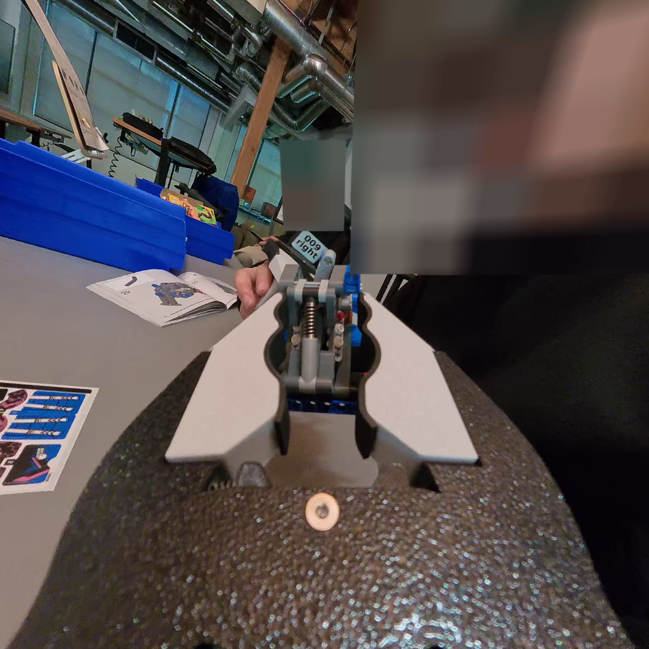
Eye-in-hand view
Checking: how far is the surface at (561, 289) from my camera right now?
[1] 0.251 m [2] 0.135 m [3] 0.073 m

[1] 0.251 m

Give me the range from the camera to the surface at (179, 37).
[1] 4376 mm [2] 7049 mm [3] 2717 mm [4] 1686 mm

[1] 4376 mm

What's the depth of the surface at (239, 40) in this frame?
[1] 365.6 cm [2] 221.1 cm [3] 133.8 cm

[1] 365.6 cm

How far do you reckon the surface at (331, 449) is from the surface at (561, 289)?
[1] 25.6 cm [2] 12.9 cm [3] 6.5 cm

[1] 25.6 cm

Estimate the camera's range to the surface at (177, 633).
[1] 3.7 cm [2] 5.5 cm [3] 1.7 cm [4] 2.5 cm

[1] 3.7 cm

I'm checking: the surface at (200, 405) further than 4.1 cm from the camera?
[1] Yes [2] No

[1] Yes

